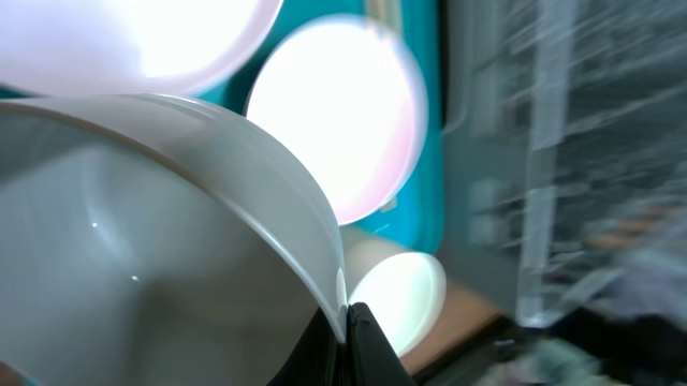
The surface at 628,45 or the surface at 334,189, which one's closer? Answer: That's the surface at 334,189.
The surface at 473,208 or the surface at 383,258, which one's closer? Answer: That's the surface at 383,258.
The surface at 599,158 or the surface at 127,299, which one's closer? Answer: That's the surface at 127,299.
